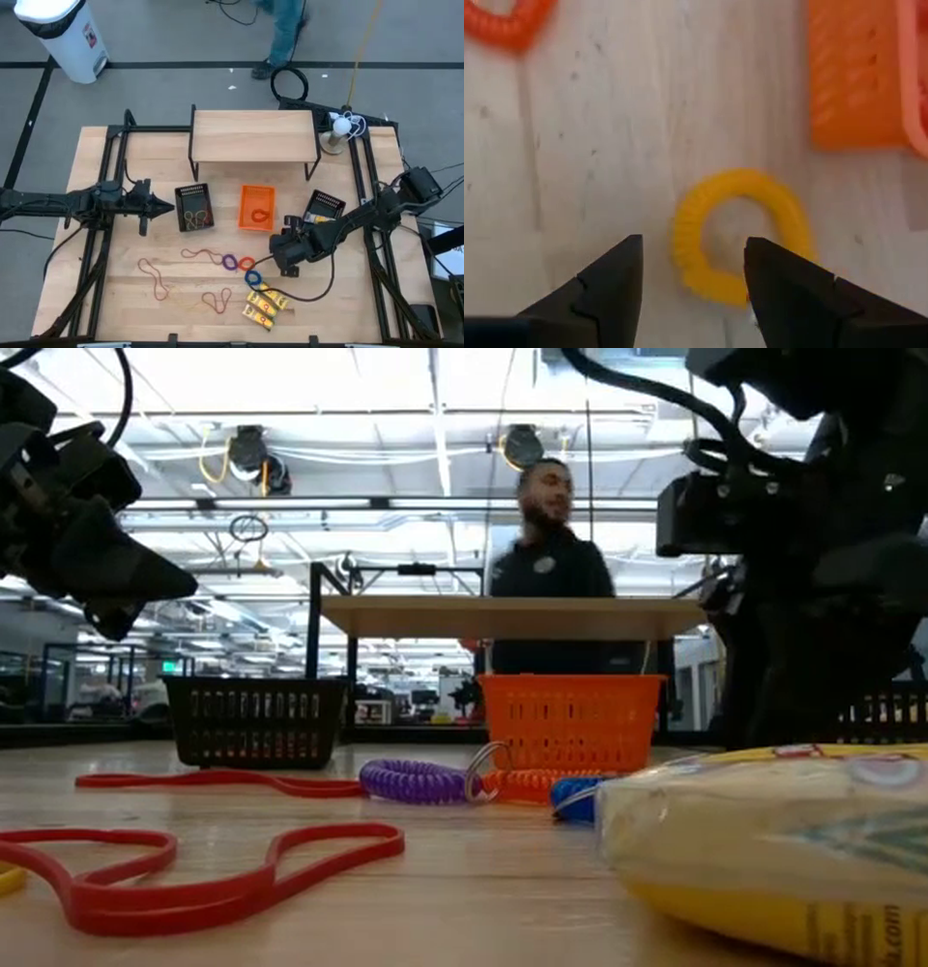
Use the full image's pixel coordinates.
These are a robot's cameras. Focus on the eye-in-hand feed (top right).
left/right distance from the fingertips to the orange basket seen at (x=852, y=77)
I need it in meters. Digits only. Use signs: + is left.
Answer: -0.047
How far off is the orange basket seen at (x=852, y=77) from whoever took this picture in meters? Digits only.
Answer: 0.101
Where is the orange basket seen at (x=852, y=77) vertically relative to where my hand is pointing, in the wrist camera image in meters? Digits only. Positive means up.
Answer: 0.051
